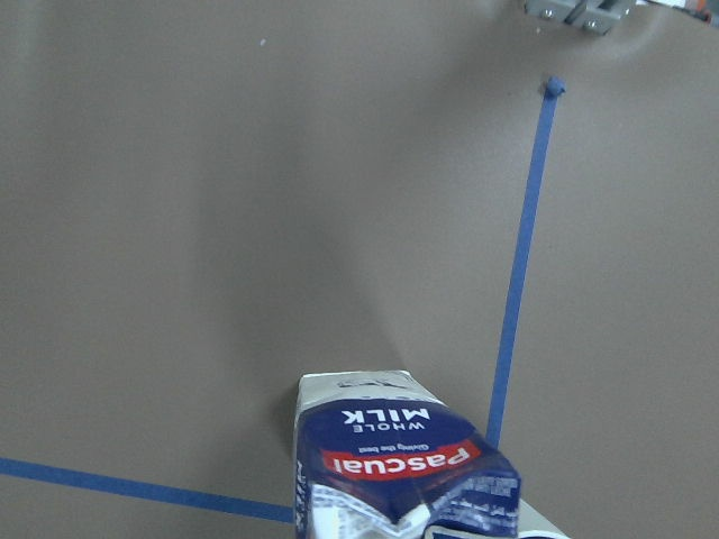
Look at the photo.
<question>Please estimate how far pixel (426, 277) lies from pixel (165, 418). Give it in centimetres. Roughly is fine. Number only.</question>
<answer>20</answer>
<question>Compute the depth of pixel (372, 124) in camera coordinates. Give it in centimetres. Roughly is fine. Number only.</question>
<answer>36</answer>
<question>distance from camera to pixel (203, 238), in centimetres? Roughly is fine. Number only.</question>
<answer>35</answer>
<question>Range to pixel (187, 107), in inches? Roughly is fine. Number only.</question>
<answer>14</answer>
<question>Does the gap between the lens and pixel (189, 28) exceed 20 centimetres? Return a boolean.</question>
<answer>true</answer>
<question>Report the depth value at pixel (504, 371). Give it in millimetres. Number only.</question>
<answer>364</answer>
